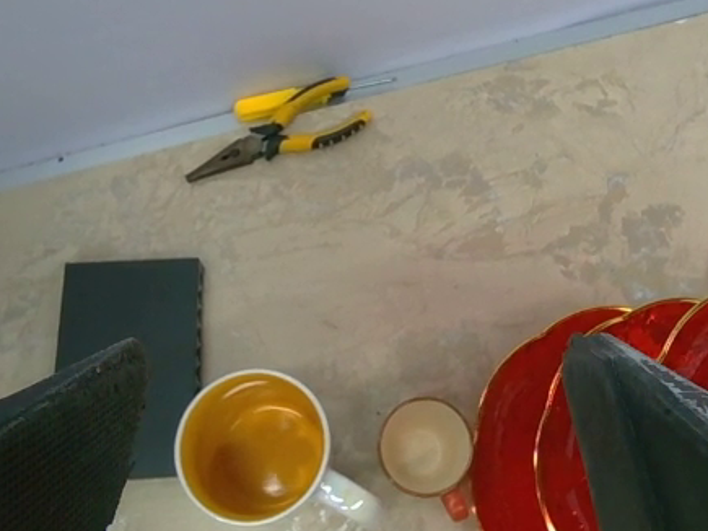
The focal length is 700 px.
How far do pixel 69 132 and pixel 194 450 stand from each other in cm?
31.6

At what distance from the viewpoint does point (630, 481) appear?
11.9cm

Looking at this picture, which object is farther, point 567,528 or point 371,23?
point 371,23

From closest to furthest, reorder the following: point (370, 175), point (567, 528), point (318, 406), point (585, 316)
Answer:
point (567, 528) < point (318, 406) < point (585, 316) < point (370, 175)

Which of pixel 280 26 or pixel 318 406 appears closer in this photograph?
pixel 318 406

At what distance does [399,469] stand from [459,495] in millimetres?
53

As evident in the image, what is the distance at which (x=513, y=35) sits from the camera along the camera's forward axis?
2.119 feet

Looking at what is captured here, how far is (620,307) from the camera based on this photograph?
0.521 metres

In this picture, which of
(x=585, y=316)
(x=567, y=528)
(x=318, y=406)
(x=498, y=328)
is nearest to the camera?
(x=567, y=528)

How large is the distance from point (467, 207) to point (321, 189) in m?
0.125

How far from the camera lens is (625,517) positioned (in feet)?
0.409

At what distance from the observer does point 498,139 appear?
60.8 cm

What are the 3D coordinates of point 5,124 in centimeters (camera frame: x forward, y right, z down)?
(56.8, -27.5, -11.2)

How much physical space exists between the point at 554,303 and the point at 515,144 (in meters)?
0.147

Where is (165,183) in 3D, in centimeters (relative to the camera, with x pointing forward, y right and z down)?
(59.3, -15.6, -6.9)

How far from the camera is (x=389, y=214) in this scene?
58.5cm

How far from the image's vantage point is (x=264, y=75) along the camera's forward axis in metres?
0.604

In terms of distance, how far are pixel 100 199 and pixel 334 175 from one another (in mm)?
193

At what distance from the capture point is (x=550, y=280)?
22.32 inches

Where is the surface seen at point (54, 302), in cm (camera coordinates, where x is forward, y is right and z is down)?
(56.0, -23.1, 2.8)

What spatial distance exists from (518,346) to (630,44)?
0.318m

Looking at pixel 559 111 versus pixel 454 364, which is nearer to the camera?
pixel 454 364

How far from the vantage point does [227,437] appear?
47.4cm
